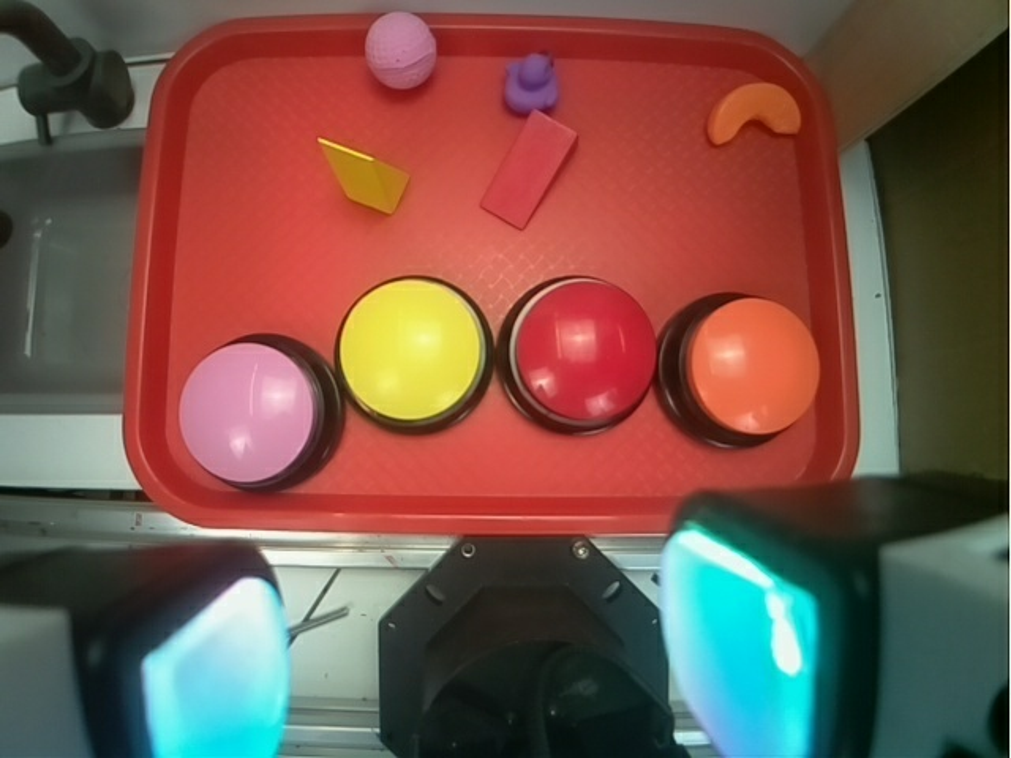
> width of the yellow domed button at (413, 351)? Give it in inches. Format: JSON
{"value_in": 3.1}
> How much distance lies between the yellow domed button at (413, 351) and the red plastic tray at (176, 239), point to point? Give it in inches. Format: JSON
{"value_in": 6.5}
> What's the depth of the red plastic tray at (176, 239) in this frame? Give it in inches. Format: JSON
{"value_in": 11.7}
